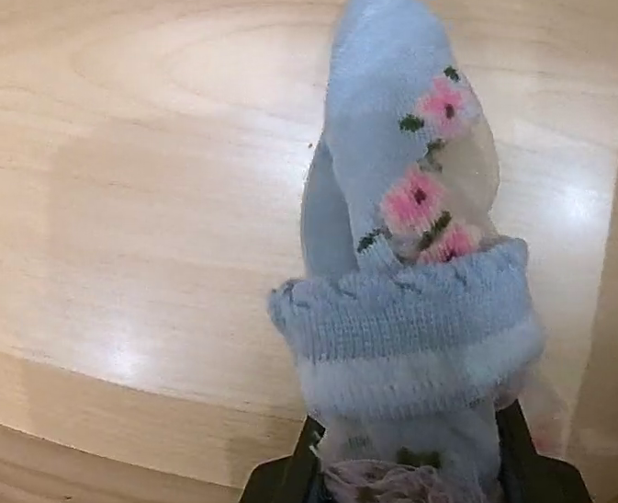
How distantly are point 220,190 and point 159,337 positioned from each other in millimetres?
40

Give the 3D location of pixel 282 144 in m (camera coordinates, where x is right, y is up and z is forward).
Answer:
(-0.006, 0.024, 0.125)

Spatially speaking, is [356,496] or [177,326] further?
[177,326]

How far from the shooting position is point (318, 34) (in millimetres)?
119

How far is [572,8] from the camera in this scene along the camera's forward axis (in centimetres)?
11.1

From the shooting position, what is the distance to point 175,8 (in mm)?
124

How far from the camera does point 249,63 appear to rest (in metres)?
0.123

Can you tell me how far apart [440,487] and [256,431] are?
2.57 inches

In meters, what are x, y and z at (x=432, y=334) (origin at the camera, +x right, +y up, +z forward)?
(0.019, -0.013, 0.084)

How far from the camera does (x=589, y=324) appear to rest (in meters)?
0.120

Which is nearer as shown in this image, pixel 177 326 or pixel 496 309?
pixel 496 309

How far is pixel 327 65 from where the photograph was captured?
121mm

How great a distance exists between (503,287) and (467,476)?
0.032m

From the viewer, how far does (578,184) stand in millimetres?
116

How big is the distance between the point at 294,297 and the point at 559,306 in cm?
6.8

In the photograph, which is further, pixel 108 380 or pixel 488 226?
pixel 108 380

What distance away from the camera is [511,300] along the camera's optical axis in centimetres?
8.7

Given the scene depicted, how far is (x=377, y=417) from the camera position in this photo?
0.278 ft

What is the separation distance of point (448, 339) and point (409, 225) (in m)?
0.019

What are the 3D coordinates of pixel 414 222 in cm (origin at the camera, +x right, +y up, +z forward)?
(1.7, 0.5, 8.9)

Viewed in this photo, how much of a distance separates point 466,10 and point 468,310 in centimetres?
7.1
